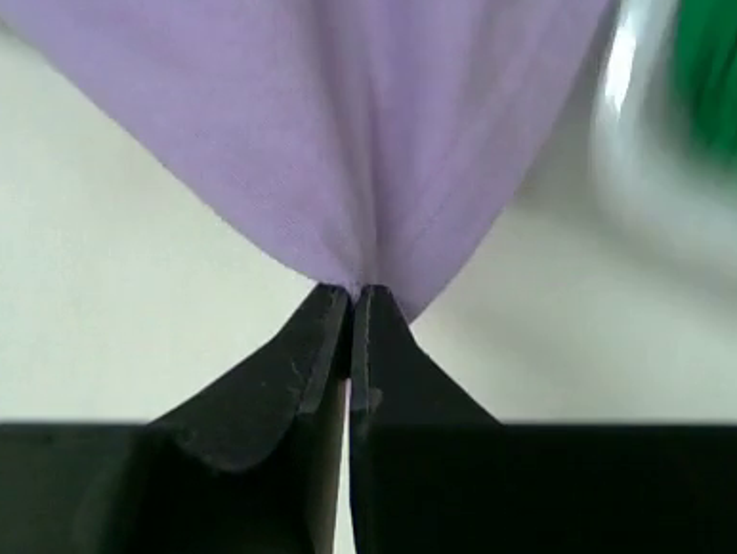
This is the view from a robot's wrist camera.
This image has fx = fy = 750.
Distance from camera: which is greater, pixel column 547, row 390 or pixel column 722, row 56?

pixel column 547, row 390

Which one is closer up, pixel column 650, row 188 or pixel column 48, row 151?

pixel column 650, row 188

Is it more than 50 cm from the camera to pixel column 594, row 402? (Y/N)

N

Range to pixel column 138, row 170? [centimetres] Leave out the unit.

39.2

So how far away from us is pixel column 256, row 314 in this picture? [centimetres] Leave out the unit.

37.6

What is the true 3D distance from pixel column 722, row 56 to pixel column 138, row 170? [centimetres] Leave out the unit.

28.3

